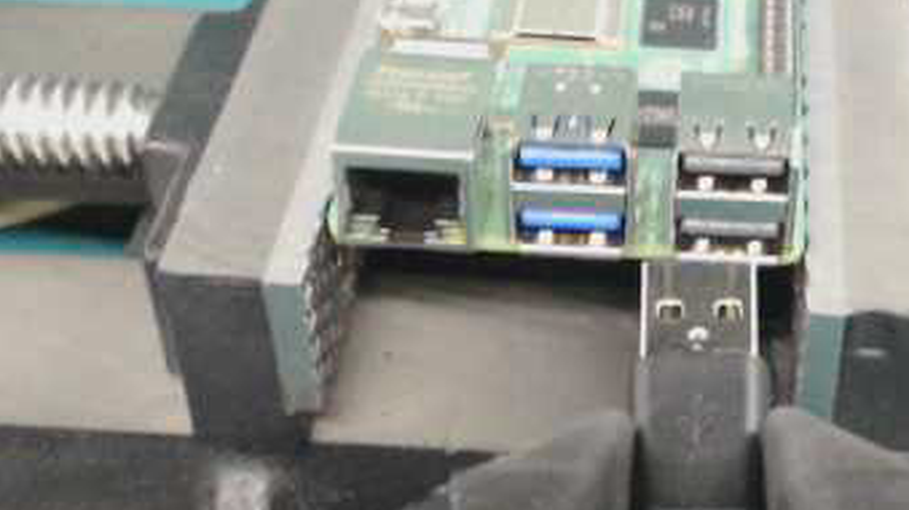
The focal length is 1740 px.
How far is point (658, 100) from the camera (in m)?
0.225
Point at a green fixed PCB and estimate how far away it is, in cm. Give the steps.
Position in the image: (577, 84)
Edges: (360, 63), (797, 78)
Span in the image = √((797 − 360)² + (78 − 63)²) = 437 px
Actual span ≈ 5.2 cm
Distance = focal length × actual span ÷ span in the image = 1740 × 5.2 ÷ 437 = 20.7 cm
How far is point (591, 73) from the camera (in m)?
0.204
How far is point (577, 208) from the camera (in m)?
0.198
